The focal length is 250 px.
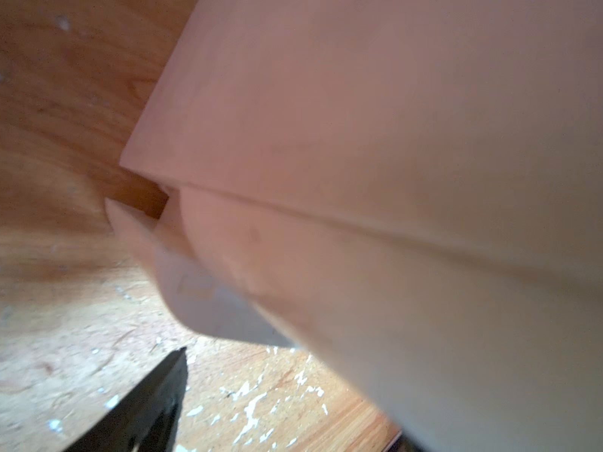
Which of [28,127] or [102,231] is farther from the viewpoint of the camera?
[102,231]

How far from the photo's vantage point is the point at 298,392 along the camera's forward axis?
229 mm

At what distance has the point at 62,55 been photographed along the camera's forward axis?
85 mm

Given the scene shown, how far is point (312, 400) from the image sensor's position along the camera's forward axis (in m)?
0.247

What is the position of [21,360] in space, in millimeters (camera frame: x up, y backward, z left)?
(-49, -93, 109)

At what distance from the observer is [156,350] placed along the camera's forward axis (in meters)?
0.130

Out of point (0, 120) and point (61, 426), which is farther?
point (61, 426)

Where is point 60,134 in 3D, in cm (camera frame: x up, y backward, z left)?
(3.2, -8.9, 9.1)

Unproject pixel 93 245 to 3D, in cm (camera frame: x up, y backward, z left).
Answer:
(-0.7, -10.3, 8.9)

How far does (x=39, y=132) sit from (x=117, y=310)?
0.074 meters

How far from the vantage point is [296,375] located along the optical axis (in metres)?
0.222

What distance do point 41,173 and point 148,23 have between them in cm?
7.1

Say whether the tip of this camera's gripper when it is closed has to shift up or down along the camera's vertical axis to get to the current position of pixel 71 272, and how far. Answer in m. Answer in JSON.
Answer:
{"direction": "up", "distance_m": 0.030}

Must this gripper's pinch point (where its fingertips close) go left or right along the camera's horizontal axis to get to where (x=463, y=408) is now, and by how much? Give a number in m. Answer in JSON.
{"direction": "right", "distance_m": 0.031}

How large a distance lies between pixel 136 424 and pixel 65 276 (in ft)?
0.227

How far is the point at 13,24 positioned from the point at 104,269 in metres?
0.086

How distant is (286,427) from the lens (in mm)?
226

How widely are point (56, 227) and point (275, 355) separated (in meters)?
0.159

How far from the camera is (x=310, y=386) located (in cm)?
24.0

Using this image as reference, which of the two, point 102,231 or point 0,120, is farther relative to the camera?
point 102,231

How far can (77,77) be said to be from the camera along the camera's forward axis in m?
0.089

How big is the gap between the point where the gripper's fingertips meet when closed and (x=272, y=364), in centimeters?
11.5

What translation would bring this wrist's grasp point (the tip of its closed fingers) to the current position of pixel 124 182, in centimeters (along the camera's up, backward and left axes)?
(6.6, -1.0, 7.2)

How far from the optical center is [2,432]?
0.093 meters

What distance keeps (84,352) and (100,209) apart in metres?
0.060
